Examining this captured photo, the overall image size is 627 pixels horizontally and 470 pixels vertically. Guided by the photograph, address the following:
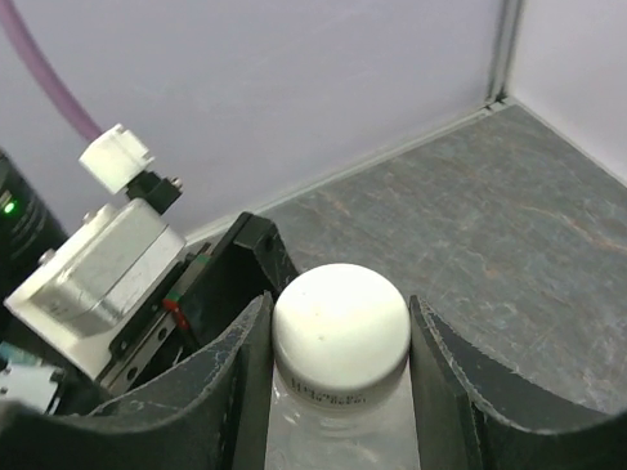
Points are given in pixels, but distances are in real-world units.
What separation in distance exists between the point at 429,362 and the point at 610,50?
741 mm

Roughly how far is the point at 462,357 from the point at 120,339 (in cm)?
15.1

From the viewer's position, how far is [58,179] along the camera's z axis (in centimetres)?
66.3

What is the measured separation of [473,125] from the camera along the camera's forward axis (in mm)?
838

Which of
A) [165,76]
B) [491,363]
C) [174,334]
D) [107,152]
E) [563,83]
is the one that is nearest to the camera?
[491,363]

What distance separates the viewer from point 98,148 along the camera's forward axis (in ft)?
0.601

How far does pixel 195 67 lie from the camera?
2.113 feet

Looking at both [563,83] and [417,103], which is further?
[417,103]

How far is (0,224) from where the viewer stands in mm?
216

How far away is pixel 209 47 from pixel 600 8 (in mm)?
530

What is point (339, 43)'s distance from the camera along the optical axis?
71.2 centimetres

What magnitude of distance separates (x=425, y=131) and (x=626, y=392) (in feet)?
1.653

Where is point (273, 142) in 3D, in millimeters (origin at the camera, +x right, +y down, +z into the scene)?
(-60, -142, 780)

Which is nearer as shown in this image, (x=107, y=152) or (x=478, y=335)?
(x=478, y=335)

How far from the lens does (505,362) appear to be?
93 mm

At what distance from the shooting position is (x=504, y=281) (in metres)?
0.638

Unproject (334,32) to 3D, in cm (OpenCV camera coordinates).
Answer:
(2.9, -27.9, 69.6)

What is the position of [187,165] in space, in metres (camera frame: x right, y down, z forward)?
(-0.180, -0.100, 0.738)

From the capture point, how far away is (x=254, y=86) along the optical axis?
699mm

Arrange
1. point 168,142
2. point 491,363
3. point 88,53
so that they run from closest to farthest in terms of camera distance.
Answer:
point 491,363, point 88,53, point 168,142

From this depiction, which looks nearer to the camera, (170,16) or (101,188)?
(170,16)

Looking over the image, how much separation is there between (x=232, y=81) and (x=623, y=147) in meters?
0.575

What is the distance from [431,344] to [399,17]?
2.323 ft
